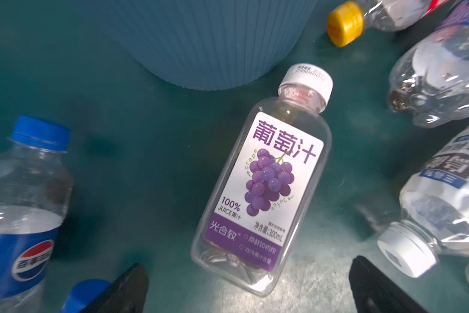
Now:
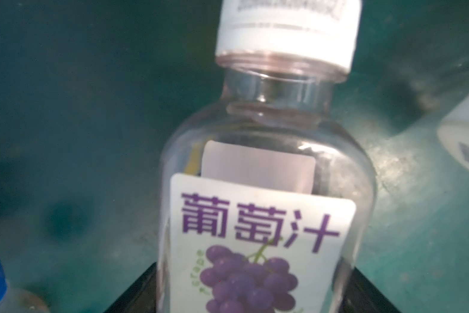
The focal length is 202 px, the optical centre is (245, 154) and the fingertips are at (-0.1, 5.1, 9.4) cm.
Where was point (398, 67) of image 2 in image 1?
[359, 208]
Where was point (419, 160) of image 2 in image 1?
[373, 257]
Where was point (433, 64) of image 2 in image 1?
[375, 211]
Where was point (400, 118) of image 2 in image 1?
[362, 233]
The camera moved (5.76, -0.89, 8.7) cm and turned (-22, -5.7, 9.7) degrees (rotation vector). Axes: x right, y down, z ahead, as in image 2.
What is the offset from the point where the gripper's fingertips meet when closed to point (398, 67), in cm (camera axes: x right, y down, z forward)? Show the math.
Same point in image 1: (359, 208)
Lens distortion: small, but non-square pixels can throw off triangulation
Estimated depth ≈ 8.2 cm
Right of the camera ≈ 6.2 cm
Down from the camera ≈ -3.3 cm
Offset = (right, down, depth) - fingertips = (6.2, -3.3, 8.2) - (-0.1, 5.1, 9.4) = (6.3, -8.4, -1.2) cm
Between the fingers? no
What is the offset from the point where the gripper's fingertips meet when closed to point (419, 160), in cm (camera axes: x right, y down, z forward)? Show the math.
Same point in image 1: (373, 257)
Lens distortion: small, but non-square pixels can throw off triangulation
Estimated depth ≈ 9.1 cm
Right of the camera = (x - centre x) × depth / focal length = (419 - 245) × 9.1 / 202 = 7.8 cm
Down from the camera = (y - centre y) × depth / focal length = (160 - 154) × 9.1 / 202 = 0.3 cm
Offset = (right, down, depth) - fingertips = (7.8, 0.3, 9.1) - (-0.1, 5.1, 9.4) = (7.9, -4.8, -0.3) cm
Between the fingers? no
